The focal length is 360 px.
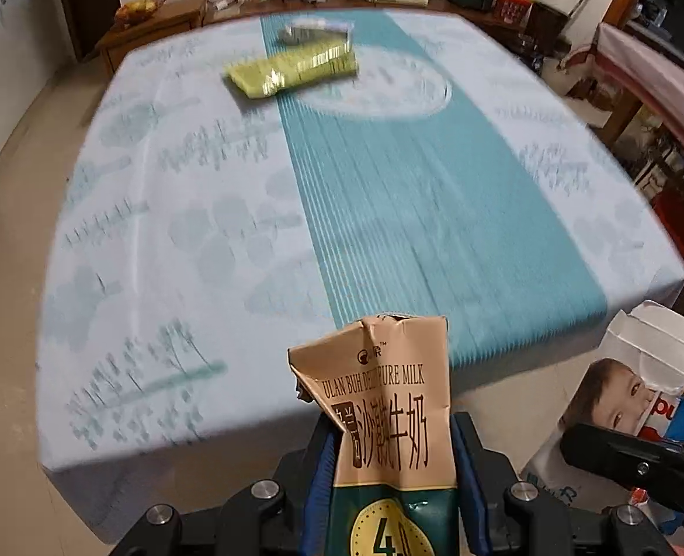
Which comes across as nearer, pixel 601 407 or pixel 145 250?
pixel 601 407

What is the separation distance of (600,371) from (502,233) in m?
0.18

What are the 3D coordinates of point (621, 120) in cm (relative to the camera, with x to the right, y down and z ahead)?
(98.2, -64.3, 93.6)

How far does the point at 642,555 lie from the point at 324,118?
0.39m

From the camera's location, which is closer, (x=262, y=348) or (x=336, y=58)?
(x=262, y=348)

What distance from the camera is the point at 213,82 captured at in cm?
39.2

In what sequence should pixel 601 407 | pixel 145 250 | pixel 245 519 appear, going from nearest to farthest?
pixel 245 519
pixel 601 407
pixel 145 250

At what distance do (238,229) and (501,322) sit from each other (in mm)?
207

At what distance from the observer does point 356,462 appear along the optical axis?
9.3cm

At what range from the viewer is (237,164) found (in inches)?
12.03

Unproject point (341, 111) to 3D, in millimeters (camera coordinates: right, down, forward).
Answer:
(-5, -177, 354)

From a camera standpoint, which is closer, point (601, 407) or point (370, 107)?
point (601, 407)

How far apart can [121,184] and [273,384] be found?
0.26 meters

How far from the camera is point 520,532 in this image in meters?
0.05

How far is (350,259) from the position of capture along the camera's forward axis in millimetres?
257

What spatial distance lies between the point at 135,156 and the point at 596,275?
464mm

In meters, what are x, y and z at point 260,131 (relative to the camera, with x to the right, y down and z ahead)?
(-0.084, -0.147, 0.332)

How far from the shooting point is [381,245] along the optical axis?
0.868 feet

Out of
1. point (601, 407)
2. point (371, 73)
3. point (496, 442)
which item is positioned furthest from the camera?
point (496, 442)

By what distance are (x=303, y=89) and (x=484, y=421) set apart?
2.728 feet

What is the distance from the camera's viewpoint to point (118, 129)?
347mm

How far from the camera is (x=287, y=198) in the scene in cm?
28.6

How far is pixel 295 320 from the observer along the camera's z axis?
231 millimetres
